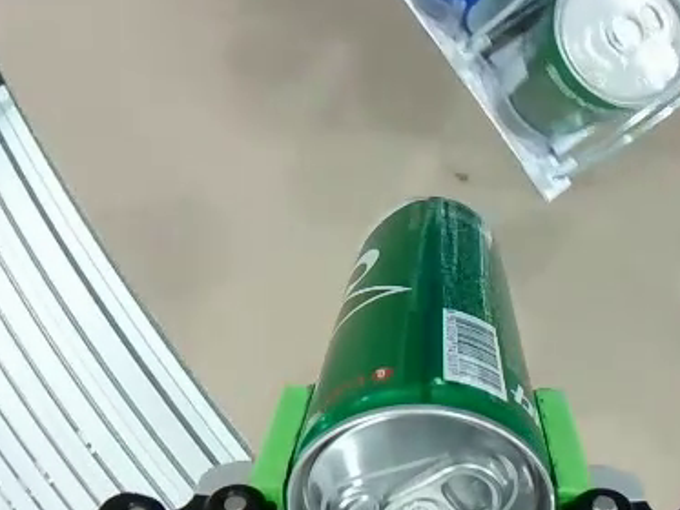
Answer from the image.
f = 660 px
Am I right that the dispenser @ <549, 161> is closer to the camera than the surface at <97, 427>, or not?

yes

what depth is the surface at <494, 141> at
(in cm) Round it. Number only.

34

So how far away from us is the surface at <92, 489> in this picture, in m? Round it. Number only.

0.52

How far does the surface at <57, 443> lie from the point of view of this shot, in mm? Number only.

521

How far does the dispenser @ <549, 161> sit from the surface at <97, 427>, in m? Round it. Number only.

0.41

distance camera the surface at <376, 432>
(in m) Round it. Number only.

0.11

